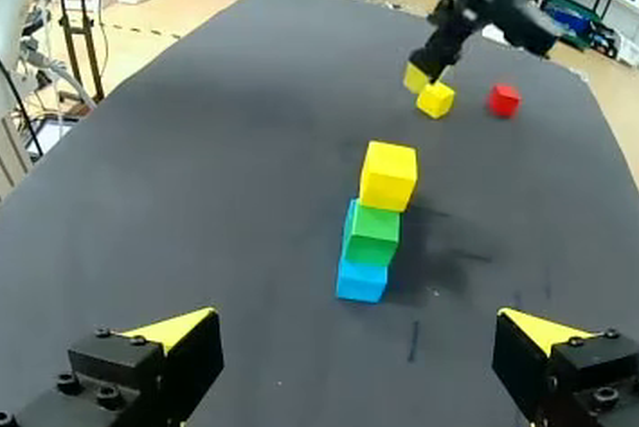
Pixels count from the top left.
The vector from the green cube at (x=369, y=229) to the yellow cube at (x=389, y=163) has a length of 43 mm.
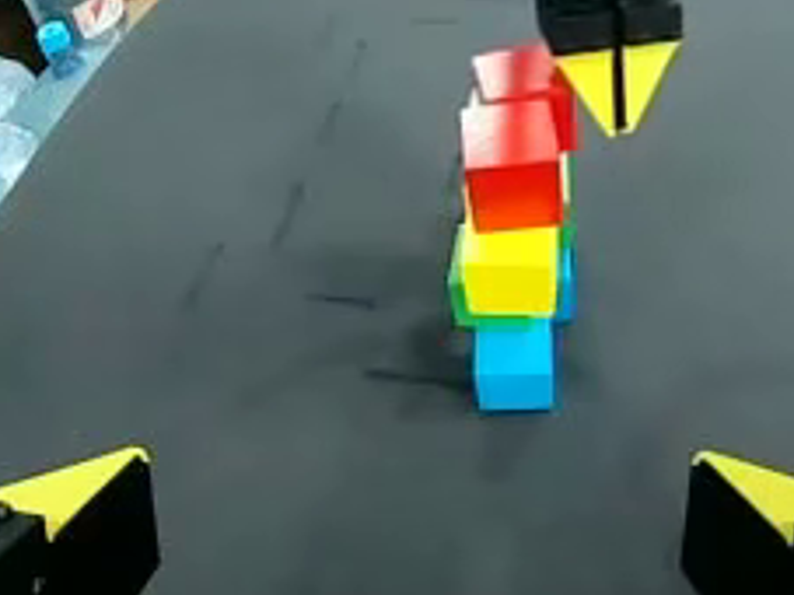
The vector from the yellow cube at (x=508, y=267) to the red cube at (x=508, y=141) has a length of 42 mm.
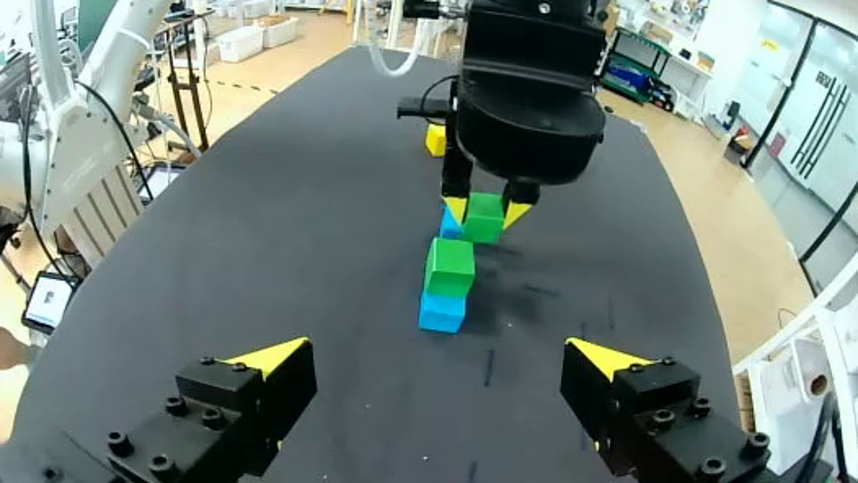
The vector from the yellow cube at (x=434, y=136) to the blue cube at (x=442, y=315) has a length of 243 mm.
